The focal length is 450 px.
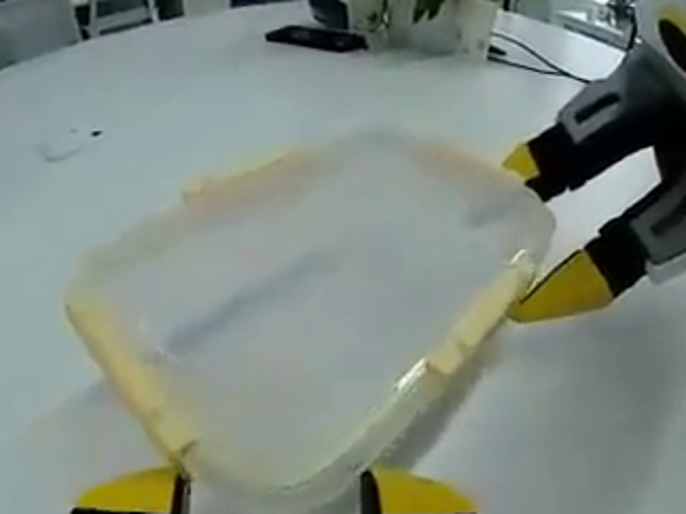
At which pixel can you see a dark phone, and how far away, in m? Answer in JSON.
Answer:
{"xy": [316, 39], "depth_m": 0.673}

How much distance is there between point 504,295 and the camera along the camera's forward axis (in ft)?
0.509

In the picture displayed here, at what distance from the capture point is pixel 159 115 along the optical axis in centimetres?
41.1

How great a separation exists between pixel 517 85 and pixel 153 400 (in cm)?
65.2

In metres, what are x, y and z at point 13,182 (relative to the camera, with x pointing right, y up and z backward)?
(-0.275, 0.066, -0.301)

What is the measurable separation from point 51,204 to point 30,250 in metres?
0.057

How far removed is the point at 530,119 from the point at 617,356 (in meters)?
0.352

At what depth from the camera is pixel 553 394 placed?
0.189m

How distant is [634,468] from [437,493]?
0.139 meters

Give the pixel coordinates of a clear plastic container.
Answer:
(295, 303)

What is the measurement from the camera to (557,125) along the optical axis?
19.8 cm

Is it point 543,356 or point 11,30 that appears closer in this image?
point 543,356

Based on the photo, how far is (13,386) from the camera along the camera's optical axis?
16.1 cm

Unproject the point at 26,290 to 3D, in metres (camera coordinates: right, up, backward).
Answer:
(-0.179, -0.019, -0.209)

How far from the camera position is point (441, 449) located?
166 mm

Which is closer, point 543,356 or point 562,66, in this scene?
point 543,356

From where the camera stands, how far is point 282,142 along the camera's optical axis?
0.366m

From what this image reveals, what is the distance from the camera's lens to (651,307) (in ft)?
0.793

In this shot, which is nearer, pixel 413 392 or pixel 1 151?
pixel 413 392
